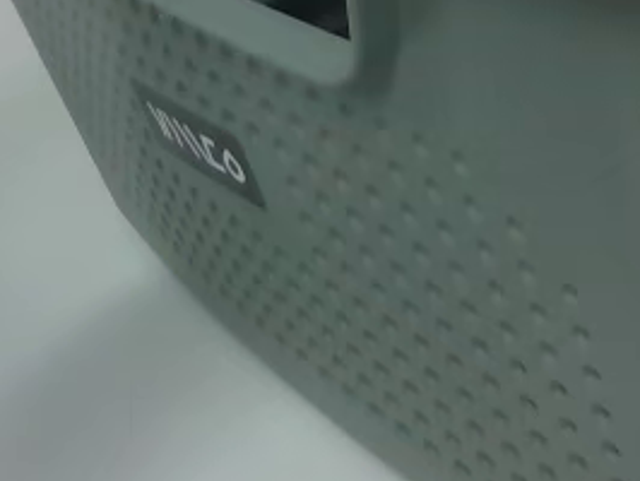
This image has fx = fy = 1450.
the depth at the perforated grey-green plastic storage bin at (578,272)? ~24.2 cm
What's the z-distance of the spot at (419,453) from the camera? ~35.6 cm
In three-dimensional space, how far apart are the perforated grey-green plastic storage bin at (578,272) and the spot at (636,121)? ~4.3 cm
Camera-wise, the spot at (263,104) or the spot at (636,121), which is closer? the spot at (636,121)
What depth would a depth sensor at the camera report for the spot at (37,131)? ~58.3 cm
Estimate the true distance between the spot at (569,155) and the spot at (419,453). ~15.0 cm
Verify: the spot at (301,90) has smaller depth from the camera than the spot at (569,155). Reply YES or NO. NO
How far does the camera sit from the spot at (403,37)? ~23.2 cm
